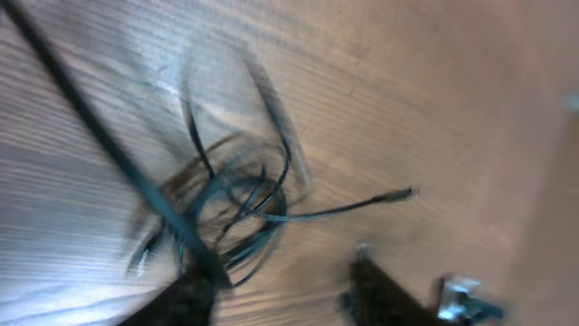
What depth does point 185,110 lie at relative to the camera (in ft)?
0.770

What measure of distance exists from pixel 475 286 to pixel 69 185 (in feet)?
2.564

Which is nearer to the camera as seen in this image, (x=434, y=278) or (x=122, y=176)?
(x=122, y=176)

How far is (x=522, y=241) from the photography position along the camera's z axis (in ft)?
2.534

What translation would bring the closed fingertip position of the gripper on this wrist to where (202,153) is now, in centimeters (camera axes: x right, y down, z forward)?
(-7.4, -4.2, 15.5)

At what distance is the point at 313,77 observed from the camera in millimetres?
297

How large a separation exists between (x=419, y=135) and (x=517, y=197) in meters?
0.469

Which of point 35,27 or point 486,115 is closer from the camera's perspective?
point 35,27

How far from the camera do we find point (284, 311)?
1.128 feet

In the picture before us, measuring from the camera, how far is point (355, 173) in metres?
0.362

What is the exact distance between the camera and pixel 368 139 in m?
0.363

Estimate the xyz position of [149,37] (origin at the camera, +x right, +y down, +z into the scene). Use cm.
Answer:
(-10.2, -9.1, 21.0)

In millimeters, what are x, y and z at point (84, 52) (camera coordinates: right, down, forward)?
(-136, -73, 192)

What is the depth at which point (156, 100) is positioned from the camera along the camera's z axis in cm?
22.2

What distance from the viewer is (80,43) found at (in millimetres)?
190

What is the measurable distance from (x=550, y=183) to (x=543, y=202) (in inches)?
2.11

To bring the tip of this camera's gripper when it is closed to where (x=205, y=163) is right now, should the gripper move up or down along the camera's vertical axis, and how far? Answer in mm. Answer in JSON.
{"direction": "up", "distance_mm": 34}

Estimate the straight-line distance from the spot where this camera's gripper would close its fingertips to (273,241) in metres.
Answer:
0.223

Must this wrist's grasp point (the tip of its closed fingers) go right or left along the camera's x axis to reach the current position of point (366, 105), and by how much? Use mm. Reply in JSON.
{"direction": "right", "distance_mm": 91}

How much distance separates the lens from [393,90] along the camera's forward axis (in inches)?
14.51

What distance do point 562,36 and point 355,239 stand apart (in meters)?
0.575

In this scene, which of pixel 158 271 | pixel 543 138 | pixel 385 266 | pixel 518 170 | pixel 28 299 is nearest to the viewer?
pixel 28 299

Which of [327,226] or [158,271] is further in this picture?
[327,226]

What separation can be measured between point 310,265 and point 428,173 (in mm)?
241

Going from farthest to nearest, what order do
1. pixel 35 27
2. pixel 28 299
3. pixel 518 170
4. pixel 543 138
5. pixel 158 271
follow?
pixel 543 138, pixel 518 170, pixel 158 271, pixel 28 299, pixel 35 27

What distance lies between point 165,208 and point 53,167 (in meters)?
0.080

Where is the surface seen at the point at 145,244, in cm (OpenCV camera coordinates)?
(-11.9, 6.6, 23.9)
